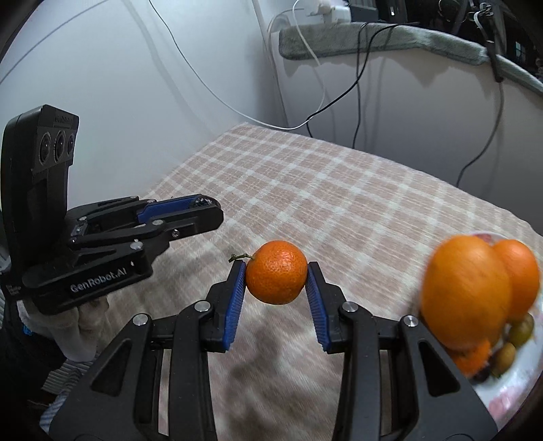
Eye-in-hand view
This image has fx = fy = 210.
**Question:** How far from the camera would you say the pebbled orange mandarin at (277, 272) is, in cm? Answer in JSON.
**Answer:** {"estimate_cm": 10.2}

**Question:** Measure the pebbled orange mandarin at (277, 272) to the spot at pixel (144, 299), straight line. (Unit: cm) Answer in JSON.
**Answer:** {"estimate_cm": 18.6}

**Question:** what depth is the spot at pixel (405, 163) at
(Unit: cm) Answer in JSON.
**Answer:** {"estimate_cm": 38.4}

